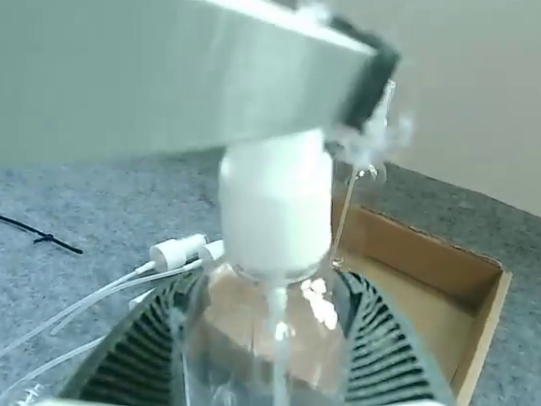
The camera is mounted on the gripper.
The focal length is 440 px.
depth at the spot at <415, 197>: 42.7 centimeters
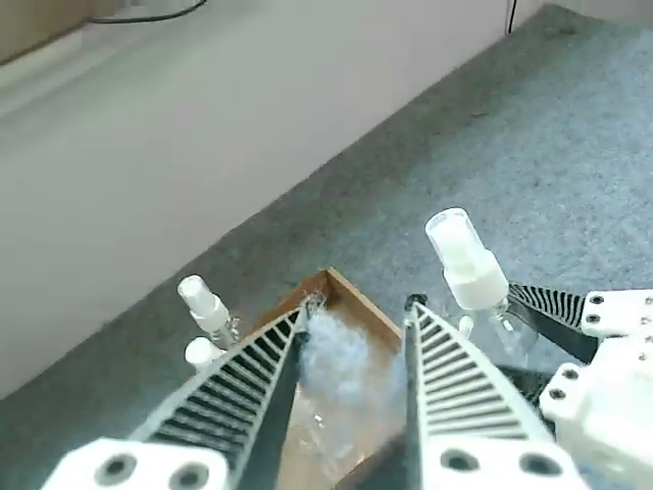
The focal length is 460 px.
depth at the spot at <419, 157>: 53.7 centimeters
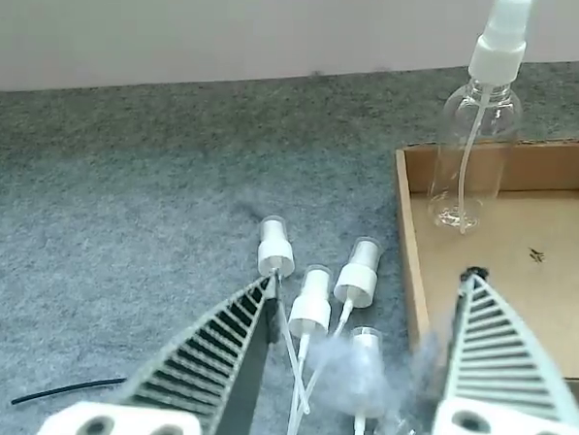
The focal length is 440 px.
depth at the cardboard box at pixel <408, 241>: 23.9 centimeters
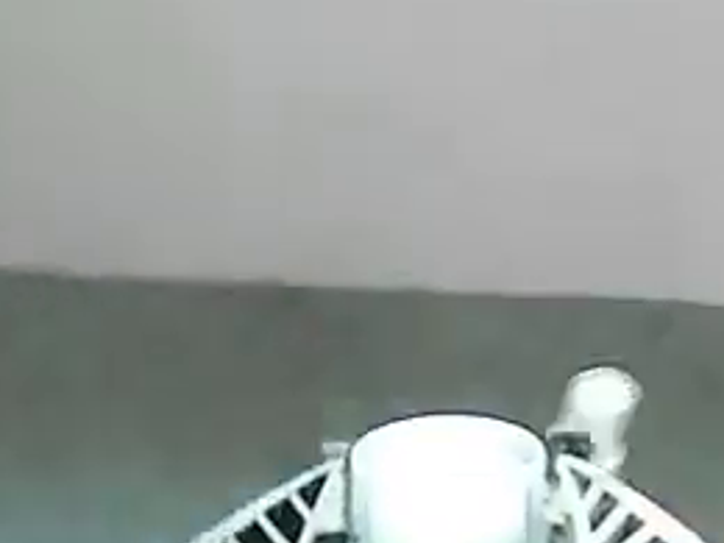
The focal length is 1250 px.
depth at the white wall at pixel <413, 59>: 50.4 centimeters
